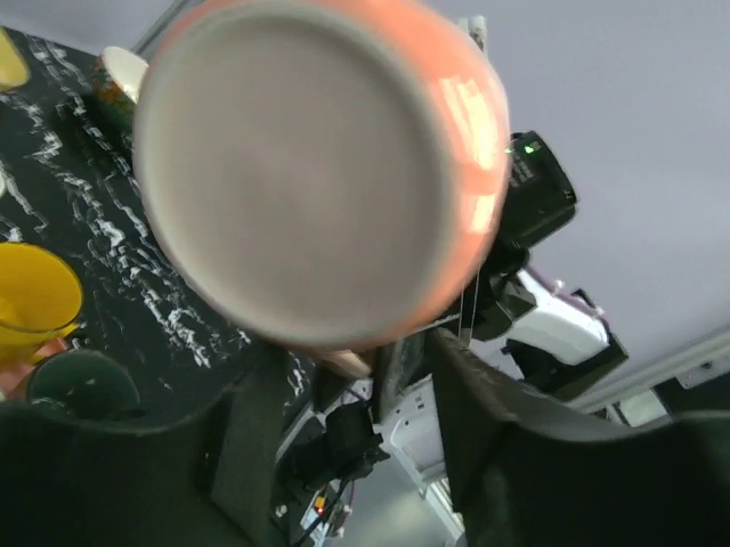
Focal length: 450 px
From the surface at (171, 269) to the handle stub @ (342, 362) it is 0.57 metres.
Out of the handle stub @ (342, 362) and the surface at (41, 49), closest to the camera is the handle stub @ (342, 362).
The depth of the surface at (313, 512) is 0.60 metres.
